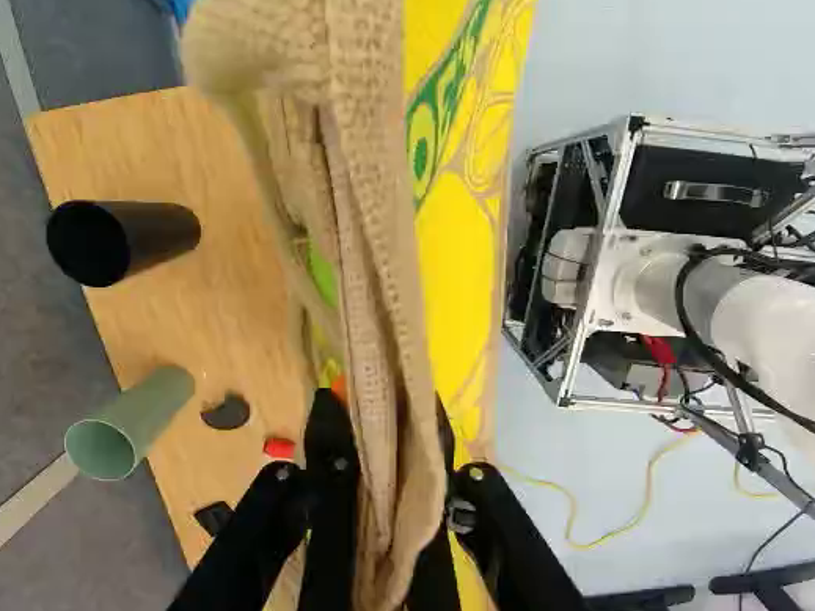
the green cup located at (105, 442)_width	7.6 cm
